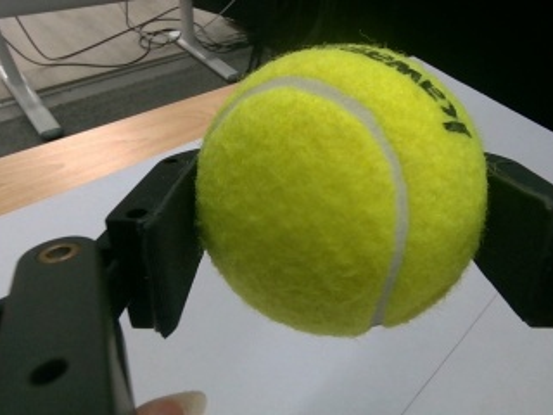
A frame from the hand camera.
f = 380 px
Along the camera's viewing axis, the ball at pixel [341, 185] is 71 millimeters out.
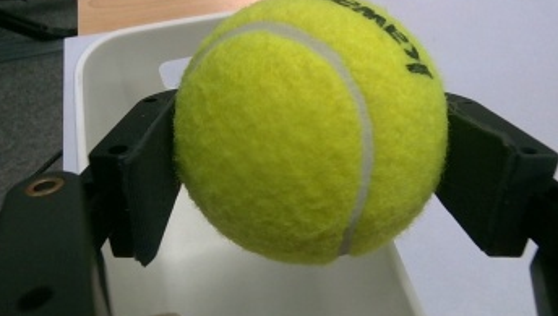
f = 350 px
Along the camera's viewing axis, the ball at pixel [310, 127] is 72 millimeters out.
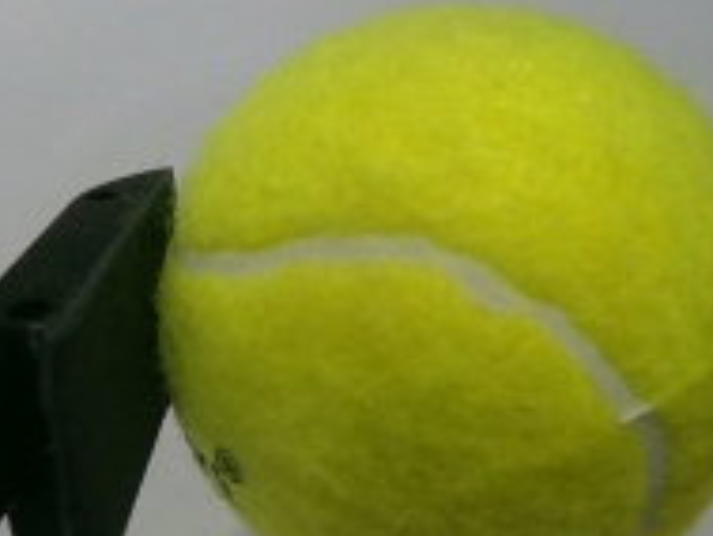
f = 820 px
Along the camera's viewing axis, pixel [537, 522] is 78 millimeters out.
